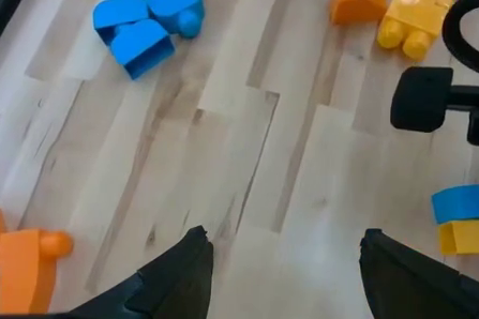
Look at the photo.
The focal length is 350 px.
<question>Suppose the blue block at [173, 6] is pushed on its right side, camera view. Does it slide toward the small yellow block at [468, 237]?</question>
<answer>no</answer>
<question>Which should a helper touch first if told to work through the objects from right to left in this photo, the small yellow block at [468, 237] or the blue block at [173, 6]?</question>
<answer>the small yellow block</answer>
